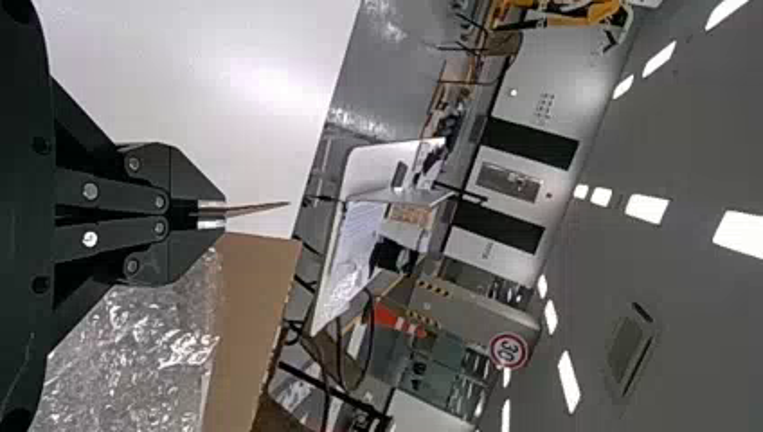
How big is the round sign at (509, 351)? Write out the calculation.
Actual size ≈ 44.0 cm
Opposite edges: (490, 351), (528, 351)
Size in pixels = 528 - 490 = 38 px
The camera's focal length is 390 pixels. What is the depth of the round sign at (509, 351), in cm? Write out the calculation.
Depth = focal length × actual size / size in pixels = 390 × 44.0 / 38 = 451.6 cm
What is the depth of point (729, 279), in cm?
268.2
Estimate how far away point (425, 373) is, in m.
10.75
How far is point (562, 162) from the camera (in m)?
9.43
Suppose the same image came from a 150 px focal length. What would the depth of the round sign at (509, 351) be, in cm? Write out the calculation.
Depth = focal length × actual size / size in pixels = 150 × 44.0 / 38 = 173.7 cm
